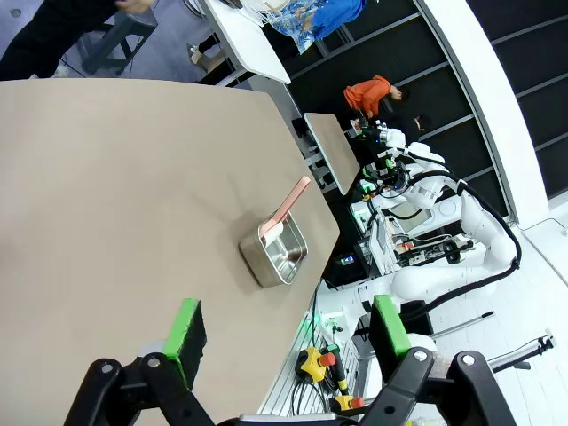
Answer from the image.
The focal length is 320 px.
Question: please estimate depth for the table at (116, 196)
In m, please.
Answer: 0.395m.

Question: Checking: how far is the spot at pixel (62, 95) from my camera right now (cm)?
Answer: 35.4cm.

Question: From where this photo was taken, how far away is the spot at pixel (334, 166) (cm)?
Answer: 208.5cm.

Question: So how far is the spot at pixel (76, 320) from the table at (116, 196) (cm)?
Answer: 17.8cm.

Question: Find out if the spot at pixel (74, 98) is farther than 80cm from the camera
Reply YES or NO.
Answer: NO.

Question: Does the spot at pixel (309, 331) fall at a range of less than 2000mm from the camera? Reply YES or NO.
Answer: YES.

